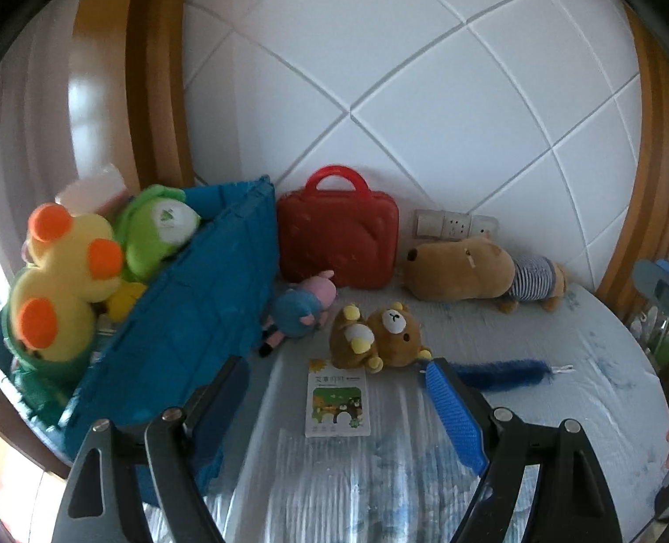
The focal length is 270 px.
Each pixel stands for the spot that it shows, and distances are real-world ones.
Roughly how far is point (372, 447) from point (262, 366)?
258 millimetres

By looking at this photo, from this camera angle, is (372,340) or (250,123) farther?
(250,123)

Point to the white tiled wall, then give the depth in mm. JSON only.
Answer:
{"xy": [401, 99], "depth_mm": 549}

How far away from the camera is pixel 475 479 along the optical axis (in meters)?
0.28

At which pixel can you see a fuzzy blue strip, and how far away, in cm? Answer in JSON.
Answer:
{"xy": [502, 373], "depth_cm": 42.8}

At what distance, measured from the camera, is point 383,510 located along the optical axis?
262 millimetres

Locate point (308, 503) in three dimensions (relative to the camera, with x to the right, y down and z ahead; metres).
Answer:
(-0.036, 0.327, 0.275)

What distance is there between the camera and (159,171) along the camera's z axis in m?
0.58

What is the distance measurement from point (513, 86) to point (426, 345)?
0.71 m

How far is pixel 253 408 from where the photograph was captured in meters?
0.41

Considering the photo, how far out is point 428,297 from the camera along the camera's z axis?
0.63 meters

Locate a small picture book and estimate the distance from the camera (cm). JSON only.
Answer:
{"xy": [338, 403], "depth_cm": 41.7}

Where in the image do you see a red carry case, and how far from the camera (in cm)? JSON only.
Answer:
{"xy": [338, 236], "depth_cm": 59.5}

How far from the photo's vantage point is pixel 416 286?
0.64 metres

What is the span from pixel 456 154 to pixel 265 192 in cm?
48.9

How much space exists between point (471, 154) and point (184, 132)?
29.69 inches

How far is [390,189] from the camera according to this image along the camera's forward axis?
2.228 feet

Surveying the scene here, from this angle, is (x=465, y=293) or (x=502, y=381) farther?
(x=465, y=293)

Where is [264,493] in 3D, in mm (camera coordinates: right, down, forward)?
(-103, 321, 283)

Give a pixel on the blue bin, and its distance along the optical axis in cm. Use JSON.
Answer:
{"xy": [195, 315], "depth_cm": 24.5}

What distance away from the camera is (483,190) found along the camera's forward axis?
64.9 centimetres

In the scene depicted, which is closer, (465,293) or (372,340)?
(372,340)

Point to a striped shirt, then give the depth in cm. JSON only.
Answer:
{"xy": [533, 278], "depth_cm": 57.3}
